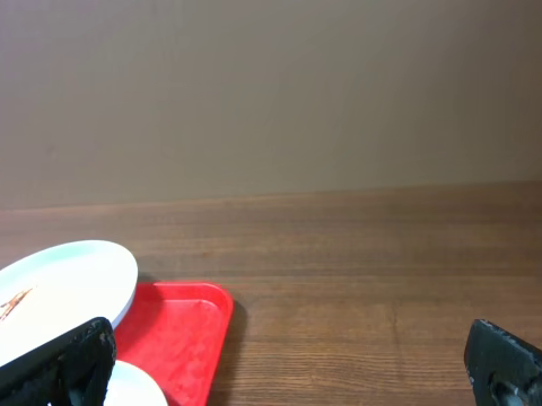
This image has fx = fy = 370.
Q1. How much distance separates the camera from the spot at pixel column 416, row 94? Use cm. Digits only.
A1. 51.8

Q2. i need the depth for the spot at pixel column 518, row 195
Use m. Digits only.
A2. 0.520

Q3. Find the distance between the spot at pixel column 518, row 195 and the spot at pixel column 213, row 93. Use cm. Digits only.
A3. 47.9

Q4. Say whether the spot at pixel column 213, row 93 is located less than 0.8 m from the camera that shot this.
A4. Yep

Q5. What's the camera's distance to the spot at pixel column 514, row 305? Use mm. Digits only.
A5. 334

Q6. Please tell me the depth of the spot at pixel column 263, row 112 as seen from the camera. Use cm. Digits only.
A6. 55.8

